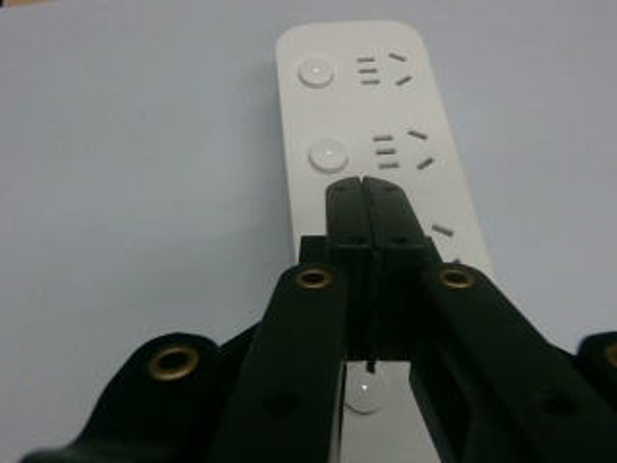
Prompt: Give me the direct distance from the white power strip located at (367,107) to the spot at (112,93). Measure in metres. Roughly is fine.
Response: Estimated: 0.14m.

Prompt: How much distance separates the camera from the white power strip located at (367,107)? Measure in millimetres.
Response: I'd estimate 173mm.

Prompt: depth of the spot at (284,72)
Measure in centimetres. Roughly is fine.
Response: Roughly 18cm from the viewpoint.

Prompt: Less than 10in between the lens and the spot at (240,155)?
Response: yes

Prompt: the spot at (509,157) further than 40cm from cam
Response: no

